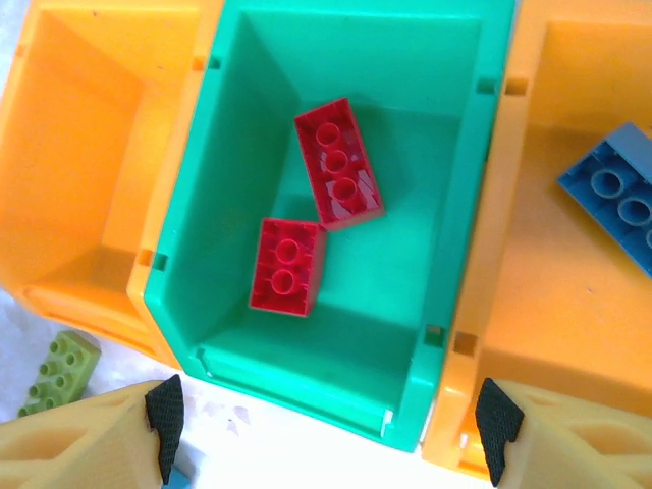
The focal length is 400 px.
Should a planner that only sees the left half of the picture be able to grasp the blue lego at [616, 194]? no
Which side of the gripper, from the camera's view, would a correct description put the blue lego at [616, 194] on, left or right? right
